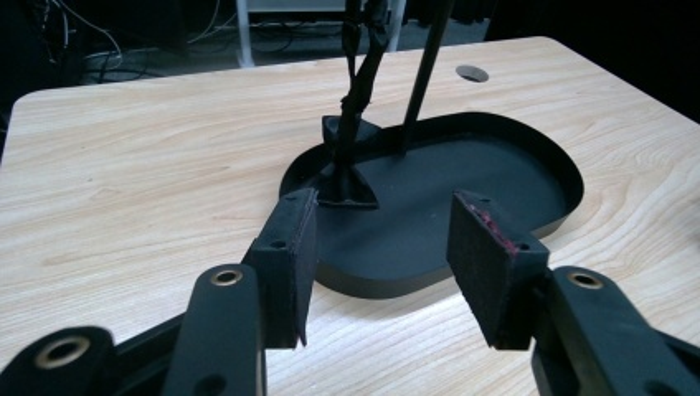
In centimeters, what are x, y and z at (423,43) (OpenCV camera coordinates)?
(42.3, -89.6, 206.7)

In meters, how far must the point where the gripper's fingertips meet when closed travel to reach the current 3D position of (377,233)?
0.194

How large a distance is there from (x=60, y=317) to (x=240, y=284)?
0.242 meters

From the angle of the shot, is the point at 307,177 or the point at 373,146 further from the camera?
the point at 373,146

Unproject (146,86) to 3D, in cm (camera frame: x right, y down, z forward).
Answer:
(-23.4, -12.8, 40.8)

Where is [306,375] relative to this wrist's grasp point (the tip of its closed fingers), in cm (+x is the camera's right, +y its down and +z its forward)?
(-3.7, 10.4, 11.1)

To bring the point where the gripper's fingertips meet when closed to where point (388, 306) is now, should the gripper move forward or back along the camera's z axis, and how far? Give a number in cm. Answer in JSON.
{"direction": "forward", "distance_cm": 15.0}

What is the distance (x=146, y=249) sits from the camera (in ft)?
0.884

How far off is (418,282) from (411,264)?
0.029 metres

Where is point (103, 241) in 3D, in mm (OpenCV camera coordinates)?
(-188, 33, 270)

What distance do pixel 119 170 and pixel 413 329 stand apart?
285 millimetres

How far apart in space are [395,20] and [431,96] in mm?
1481

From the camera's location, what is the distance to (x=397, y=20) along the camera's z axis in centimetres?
174.9

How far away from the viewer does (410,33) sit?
7.025 ft

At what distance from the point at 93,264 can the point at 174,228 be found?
0.058 metres

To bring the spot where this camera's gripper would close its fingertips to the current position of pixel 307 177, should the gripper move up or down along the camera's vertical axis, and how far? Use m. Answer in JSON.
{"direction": "up", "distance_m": 0.027}

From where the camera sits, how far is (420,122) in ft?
1.219

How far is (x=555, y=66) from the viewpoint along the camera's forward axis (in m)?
0.575

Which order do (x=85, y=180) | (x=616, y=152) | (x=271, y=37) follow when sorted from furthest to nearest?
(x=271, y=37) > (x=616, y=152) > (x=85, y=180)

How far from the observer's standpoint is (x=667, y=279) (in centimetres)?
30.8

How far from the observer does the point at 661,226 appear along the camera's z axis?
35.3 cm

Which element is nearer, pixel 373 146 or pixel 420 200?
pixel 420 200

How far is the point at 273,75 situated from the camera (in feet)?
1.499

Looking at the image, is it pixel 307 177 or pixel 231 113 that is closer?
pixel 307 177

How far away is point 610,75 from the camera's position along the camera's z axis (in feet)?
1.903

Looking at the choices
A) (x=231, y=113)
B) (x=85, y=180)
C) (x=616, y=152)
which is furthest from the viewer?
(x=616, y=152)

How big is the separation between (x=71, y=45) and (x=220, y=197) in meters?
1.615
